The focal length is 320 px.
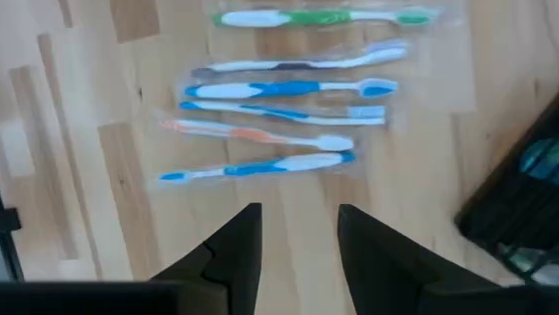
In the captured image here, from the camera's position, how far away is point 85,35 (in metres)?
0.314

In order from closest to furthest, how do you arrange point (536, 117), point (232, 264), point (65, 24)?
point (232, 264)
point (536, 117)
point (65, 24)

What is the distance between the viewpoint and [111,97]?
0.319 m

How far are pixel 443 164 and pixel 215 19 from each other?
0.784ft

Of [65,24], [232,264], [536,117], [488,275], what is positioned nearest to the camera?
[232,264]

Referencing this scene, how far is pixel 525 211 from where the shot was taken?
10.33 inches

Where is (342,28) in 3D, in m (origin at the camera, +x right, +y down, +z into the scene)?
(0.054, -0.109, 0.279)

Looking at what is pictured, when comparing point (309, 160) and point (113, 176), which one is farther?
point (113, 176)

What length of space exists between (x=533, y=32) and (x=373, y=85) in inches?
4.96

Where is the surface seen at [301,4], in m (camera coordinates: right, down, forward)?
(0.019, -0.131, 0.280)

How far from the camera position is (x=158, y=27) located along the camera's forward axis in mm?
302

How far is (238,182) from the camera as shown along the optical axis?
0.312 m

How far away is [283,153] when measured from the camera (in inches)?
11.87

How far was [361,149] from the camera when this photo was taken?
291 millimetres

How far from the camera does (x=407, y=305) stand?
62 millimetres

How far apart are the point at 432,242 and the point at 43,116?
407mm

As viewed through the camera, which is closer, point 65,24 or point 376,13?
point 376,13

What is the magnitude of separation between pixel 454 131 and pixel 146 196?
29.6cm

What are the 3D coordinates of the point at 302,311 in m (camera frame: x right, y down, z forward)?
(0.023, 0.153, 0.322)

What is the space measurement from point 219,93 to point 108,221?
18.6 centimetres

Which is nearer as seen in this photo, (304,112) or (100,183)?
(304,112)

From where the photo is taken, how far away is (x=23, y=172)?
0.347m

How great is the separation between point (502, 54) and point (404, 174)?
0.122m
